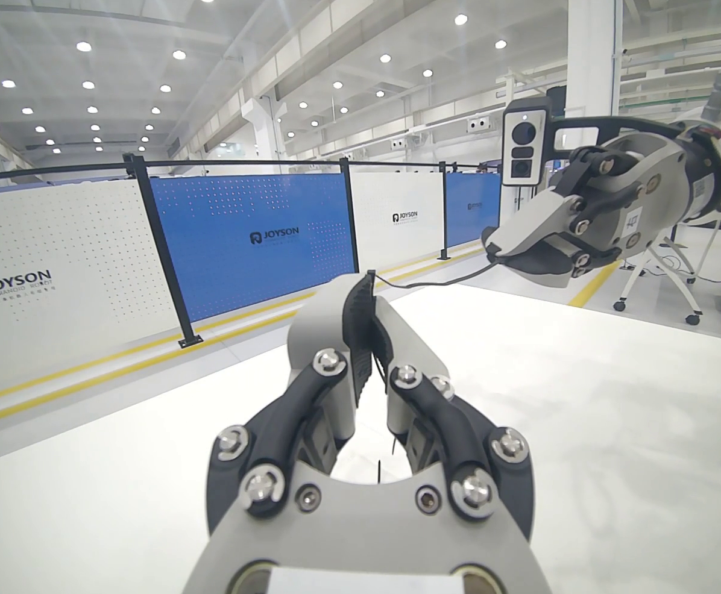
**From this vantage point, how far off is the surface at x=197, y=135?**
It's 580.6 cm away.

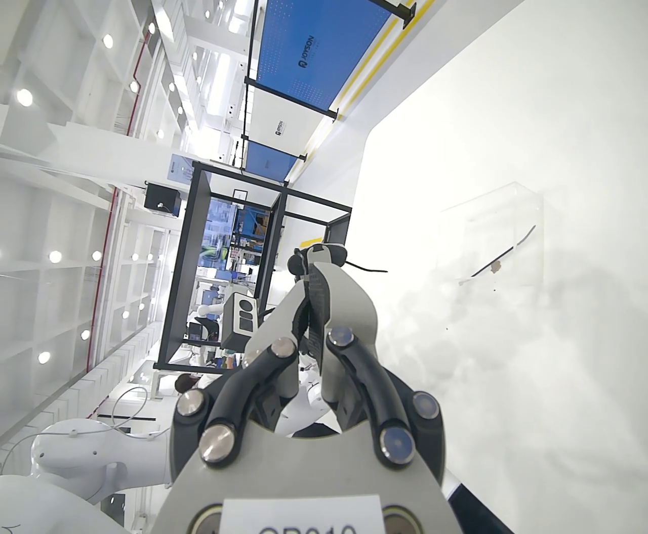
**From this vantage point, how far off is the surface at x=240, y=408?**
It's 6.5 cm away.

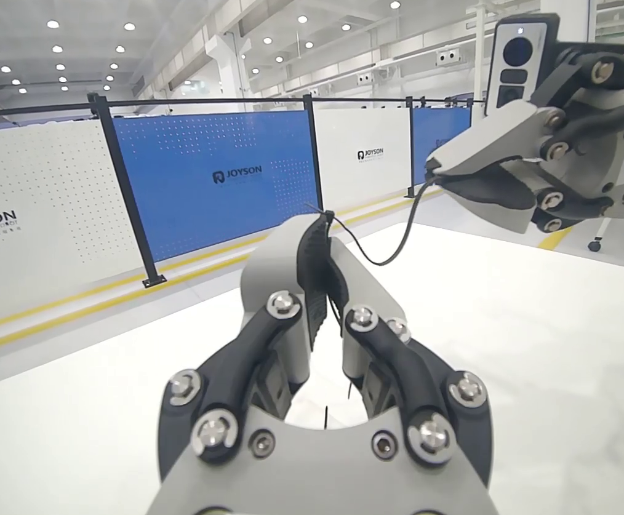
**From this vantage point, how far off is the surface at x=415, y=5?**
It's 451.8 cm away.

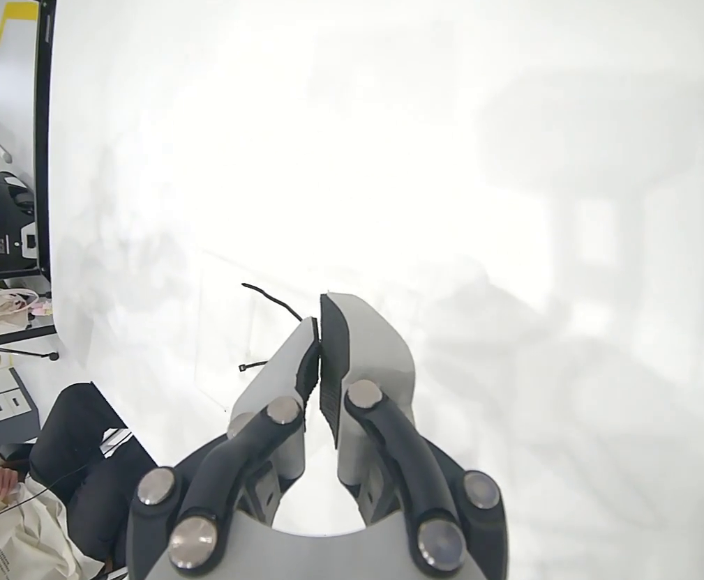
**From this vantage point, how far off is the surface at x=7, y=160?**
It's 202.7 cm away.

